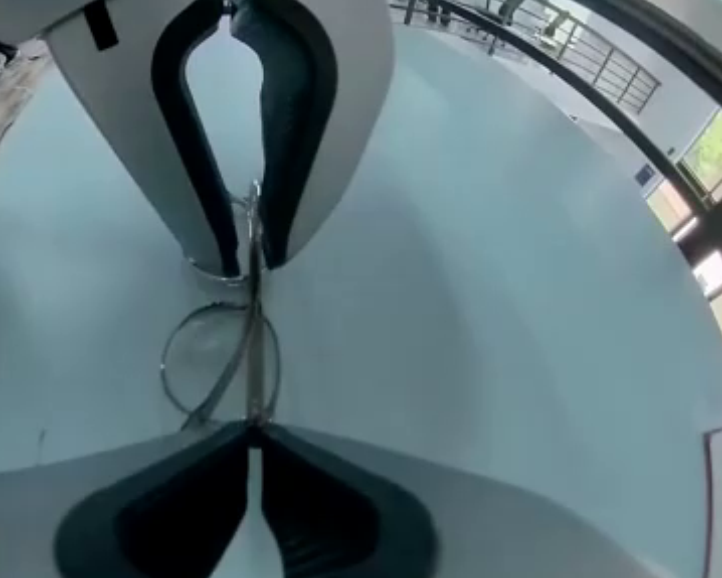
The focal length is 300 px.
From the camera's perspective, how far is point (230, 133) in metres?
0.212

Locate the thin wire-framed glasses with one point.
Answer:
(220, 365)

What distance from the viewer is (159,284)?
134 mm

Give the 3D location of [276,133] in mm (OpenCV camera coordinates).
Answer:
(-27, -55, 96)

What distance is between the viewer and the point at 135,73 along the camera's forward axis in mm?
51

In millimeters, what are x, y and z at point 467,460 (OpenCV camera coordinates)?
(54, 80, 139)

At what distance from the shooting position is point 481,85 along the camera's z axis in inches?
16.87

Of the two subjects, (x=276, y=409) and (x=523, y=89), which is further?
(x=523, y=89)

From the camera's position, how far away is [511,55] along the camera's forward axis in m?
3.633

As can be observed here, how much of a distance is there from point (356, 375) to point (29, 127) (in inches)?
14.86

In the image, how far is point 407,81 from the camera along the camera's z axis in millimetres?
356

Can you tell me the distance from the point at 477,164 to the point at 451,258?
13.3 cm

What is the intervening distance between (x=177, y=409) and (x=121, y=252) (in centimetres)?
9.8

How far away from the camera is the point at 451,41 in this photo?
0.573m

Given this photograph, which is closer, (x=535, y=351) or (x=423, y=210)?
(x=535, y=351)

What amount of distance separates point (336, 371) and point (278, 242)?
0.069 metres

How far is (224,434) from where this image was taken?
0.091 meters
